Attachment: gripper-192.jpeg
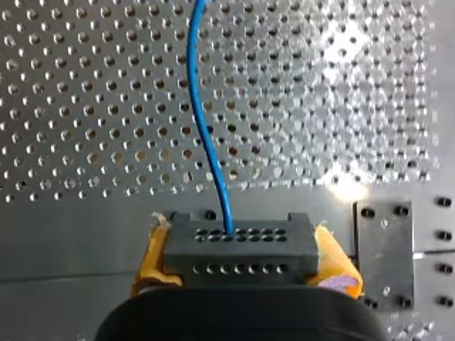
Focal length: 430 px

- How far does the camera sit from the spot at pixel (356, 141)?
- 15.0 in
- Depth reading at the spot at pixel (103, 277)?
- 14.6 in
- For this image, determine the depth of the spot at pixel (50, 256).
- 14.4 in
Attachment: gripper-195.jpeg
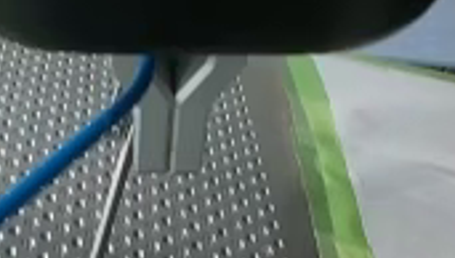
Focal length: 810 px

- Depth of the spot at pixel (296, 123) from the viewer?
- 28.8 in
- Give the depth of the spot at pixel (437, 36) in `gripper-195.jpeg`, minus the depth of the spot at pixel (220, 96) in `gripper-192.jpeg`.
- 24.8 in
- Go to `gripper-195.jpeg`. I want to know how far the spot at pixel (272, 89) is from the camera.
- 30.5 in
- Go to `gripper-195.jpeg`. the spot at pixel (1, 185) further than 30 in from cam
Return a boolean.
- false
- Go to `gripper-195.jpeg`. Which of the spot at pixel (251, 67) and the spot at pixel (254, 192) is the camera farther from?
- the spot at pixel (251, 67)
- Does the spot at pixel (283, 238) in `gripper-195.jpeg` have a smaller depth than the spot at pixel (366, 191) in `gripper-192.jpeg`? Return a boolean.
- false
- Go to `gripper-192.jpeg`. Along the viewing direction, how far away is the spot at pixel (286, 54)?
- 14.8 in
